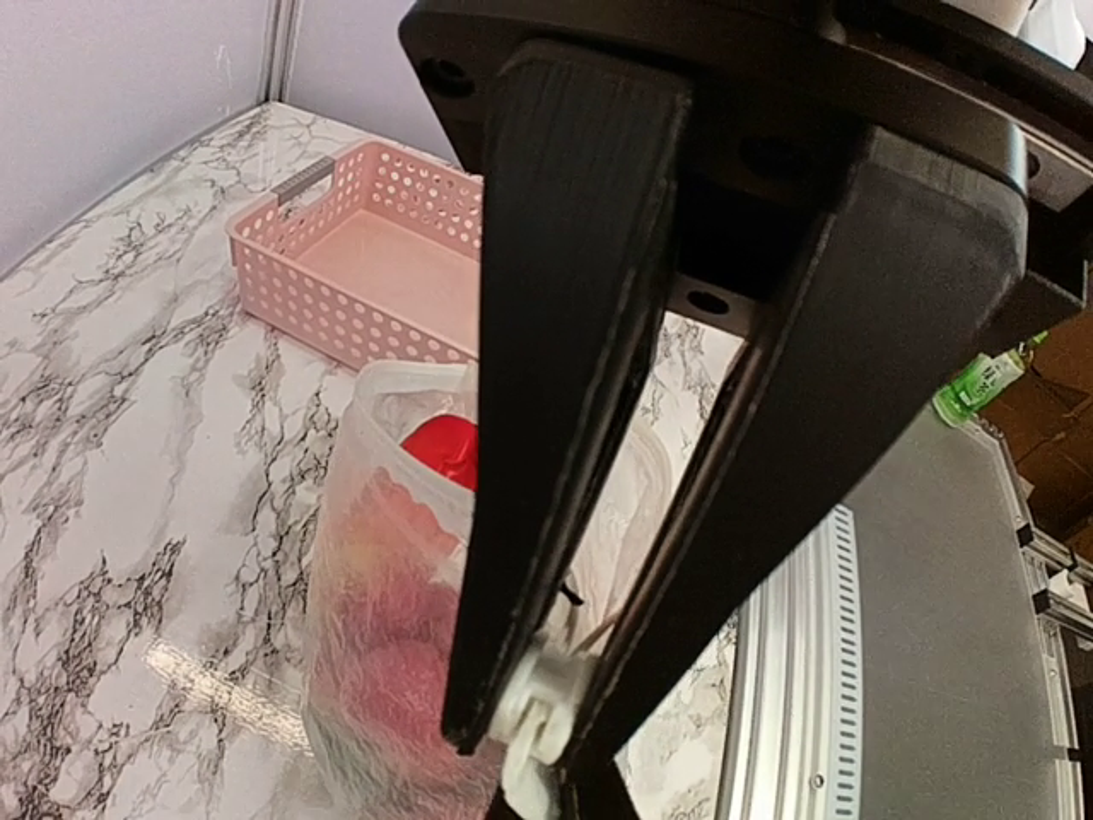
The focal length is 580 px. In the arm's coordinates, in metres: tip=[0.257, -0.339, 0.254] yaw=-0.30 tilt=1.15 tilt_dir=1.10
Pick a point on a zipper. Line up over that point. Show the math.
Zipper: at (543, 726)
Going straight down, the gripper lands at: (563, 721)
Gap right in the image ≈ -0.013 m
Gap up in the image ≈ -0.006 m
Image right, in the arm's axes = (cos(yaw), sin(yaw)) = (cos(-0.30), sin(-0.30)) = (0.955, -0.296)
Image up, in the arm's axes = (-sin(yaw), cos(yaw)) = (0.296, 0.955)
Move = gap right · image right + gap up · image up = -0.013 · (0.955, -0.296) + (-0.006) · (0.296, 0.955) = (-0.014, -0.002) m
Goal = tip + move = (0.257, -0.339) + (-0.014, -0.002) = (0.243, -0.341) m
Length of the move = √((-0.014)² + (-0.002)²) = 0.014 m
Lined up before the move (within 0.02 m)? 0.014 < 0.02, so yes
